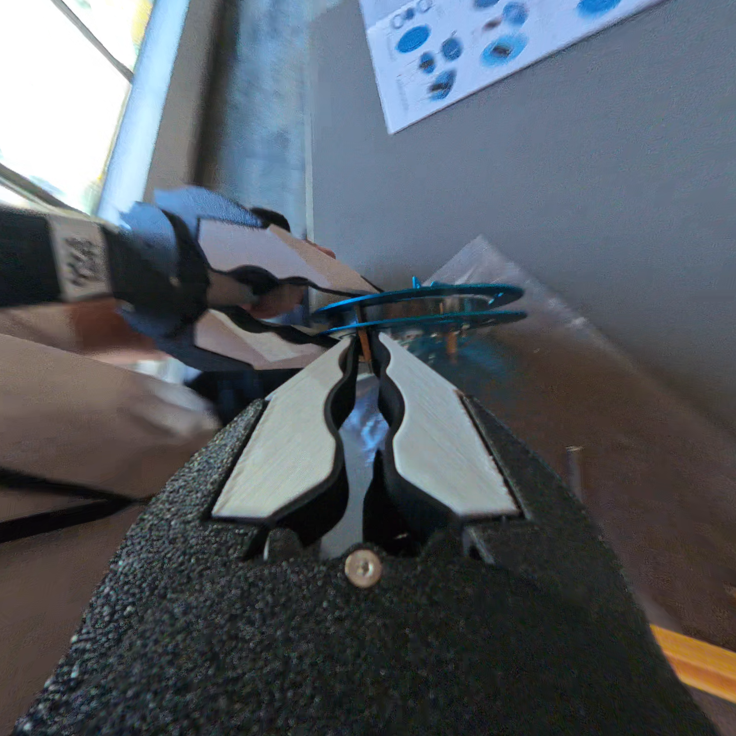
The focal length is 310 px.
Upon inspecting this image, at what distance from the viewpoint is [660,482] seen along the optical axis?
16.6 centimetres

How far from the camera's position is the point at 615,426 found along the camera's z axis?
0.595 feet

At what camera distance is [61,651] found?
0.224 m

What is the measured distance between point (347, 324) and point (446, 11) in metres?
0.441

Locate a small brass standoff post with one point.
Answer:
(364,344)

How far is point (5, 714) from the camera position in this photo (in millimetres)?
192

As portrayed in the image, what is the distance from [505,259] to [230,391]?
17.41 inches

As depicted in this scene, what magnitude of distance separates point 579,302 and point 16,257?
0.300m

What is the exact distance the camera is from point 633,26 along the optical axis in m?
0.261

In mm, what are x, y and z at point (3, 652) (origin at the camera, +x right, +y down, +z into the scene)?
(-236, 184, 202)

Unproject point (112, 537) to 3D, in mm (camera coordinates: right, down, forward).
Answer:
(-228, 151, 279)

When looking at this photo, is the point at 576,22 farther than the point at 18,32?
No

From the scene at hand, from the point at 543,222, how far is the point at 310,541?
0.873 feet

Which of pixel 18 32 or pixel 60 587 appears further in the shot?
pixel 18 32

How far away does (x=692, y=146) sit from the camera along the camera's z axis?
21.4 centimetres

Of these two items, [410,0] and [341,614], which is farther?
[410,0]

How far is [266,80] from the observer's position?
2.041 m

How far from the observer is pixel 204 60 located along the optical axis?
2333mm
